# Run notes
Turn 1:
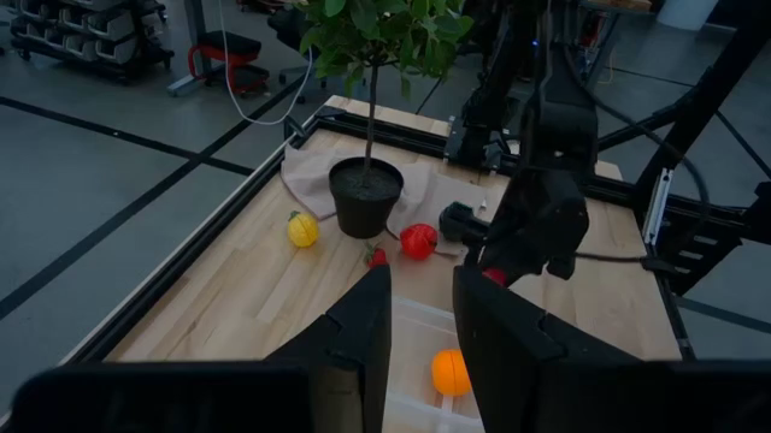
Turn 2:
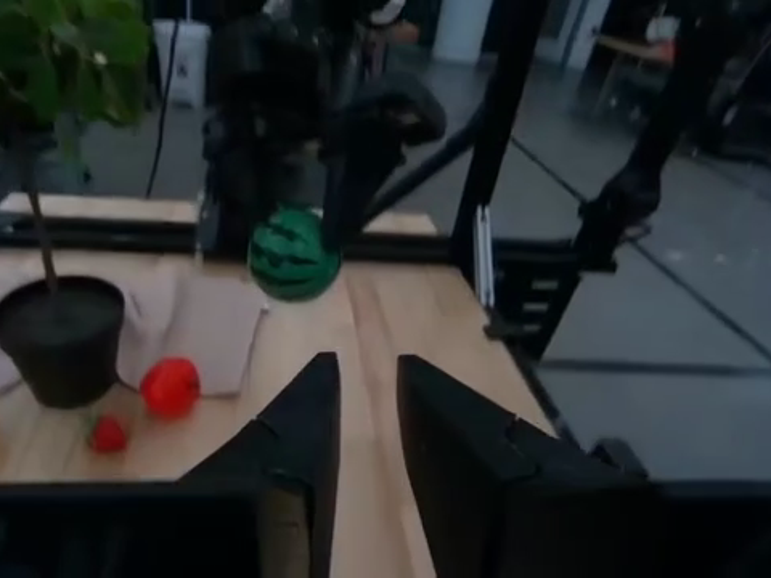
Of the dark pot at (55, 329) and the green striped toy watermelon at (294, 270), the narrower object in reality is the green striped toy watermelon.
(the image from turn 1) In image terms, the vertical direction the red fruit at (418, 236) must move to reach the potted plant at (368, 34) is up.
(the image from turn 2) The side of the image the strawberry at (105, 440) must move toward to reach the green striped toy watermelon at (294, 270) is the right.
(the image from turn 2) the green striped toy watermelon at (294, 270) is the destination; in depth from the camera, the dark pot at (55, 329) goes closer
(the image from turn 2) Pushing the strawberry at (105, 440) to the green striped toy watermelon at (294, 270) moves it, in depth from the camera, closer
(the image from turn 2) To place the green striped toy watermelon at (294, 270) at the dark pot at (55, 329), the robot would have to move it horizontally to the left in the image.
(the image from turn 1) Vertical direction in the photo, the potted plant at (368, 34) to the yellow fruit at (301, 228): down.
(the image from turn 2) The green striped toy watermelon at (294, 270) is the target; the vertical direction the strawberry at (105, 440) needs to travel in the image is up.
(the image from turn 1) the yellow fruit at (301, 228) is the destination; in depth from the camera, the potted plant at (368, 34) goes farther
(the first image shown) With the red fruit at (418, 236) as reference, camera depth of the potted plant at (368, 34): closer.
